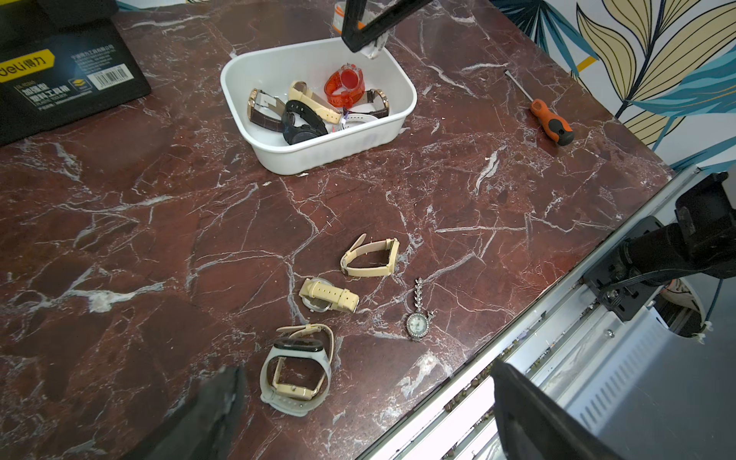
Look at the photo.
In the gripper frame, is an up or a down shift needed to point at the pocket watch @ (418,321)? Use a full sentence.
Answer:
In the gripper frame, pointing straight at the pocket watch @ (418,321) requires the gripper to move down.
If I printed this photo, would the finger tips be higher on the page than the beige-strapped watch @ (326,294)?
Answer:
No.
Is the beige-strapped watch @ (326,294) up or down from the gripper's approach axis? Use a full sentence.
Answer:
To aim directly at the beige-strapped watch @ (326,294), the end effector must shift, in its own frame, down.
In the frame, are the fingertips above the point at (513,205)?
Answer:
No.
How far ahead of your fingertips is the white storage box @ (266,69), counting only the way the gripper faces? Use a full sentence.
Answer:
Along the gripper's pointing direction, the white storage box @ (266,69) lies ahead of the fingertips by 14.3 inches.
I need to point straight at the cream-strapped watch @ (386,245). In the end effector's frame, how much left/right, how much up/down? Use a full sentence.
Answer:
The alignment correction needed for the cream-strapped watch @ (386,245) in the gripper's frame is 0.9 inches right and 2.8 inches down.
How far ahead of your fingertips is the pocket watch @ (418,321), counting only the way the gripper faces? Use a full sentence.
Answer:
Along the gripper's pointing direction, the pocket watch @ (418,321) lies ahead of the fingertips by 6.2 inches.
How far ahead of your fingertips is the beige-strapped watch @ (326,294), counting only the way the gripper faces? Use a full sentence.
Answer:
Along the gripper's pointing direction, the beige-strapped watch @ (326,294) lies ahead of the fingertips by 5.6 inches.
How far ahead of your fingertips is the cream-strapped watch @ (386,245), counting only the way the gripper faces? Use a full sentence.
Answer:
Along the gripper's pointing direction, the cream-strapped watch @ (386,245) lies ahead of the fingertips by 8.4 inches.
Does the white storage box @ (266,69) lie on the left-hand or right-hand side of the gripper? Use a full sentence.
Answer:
Aligning the TCP with the white storage box @ (266,69) requires a shift to the left.
